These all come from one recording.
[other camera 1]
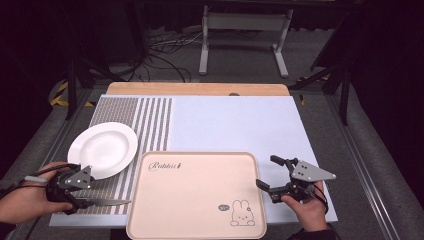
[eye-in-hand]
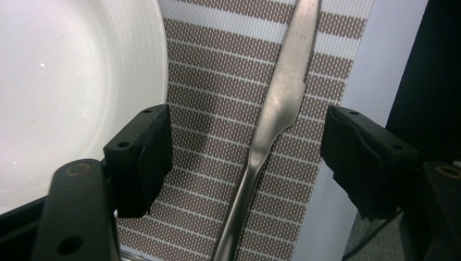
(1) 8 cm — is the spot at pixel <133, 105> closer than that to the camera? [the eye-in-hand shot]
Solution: No.
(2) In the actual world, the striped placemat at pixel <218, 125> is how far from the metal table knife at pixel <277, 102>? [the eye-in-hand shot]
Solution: They're about 3.9 cm apart.
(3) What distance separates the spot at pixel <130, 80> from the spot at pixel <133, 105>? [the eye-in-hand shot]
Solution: Around 1.3 cm, point to point.
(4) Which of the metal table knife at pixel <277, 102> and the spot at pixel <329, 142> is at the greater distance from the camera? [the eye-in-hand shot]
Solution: Looks like the metal table knife at pixel <277, 102>.
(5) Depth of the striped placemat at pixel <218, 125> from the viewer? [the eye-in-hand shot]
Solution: 14.7 cm or so.
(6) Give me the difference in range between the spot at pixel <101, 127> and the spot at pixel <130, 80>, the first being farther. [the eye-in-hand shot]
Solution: 2.4 cm, approximately.
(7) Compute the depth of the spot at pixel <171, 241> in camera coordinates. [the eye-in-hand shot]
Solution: Around 15.7 cm.
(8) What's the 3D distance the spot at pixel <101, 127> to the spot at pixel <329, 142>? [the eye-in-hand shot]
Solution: 13.2 cm or so.
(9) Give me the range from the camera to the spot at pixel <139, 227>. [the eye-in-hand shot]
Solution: 15.9 cm, roughly.
